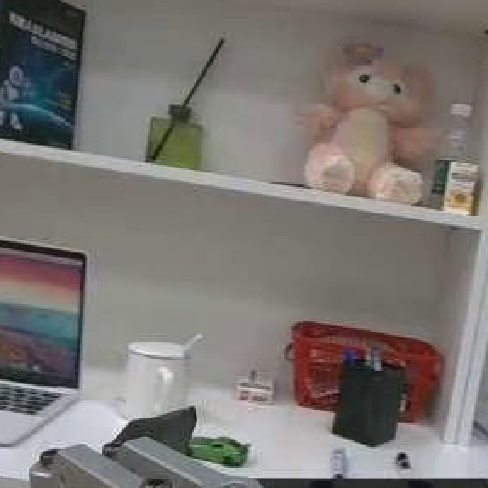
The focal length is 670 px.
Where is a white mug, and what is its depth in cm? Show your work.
Position in the image: (157, 366)
Opposite edges: (125, 379), (188, 383)
Size in the image = sqrt((188 - 125)^2 + (383 - 379)^2) = 63 px
Physical size ≈ 8.1 cm
Depth = focal length * physical size / size in the image = 670 * 8.1 / 63 = 86.1 cm
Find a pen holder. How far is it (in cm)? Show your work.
Position in the image: (369, 403)
Opposite edges: (363, 443), (374, 369)
Size in the image = sqrt((374 - 363)^2 + (443 - 369)^2) = 75 px
Physical size ≈ 10.5 cm
Depth = focal length * physical size / size in the image = 670 * 10.5 / 75 = 93.8 cm
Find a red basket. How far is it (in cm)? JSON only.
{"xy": [317, 352], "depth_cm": 103.5}
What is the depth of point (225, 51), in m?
1.166
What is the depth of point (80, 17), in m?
1.143
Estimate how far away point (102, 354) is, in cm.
117.6
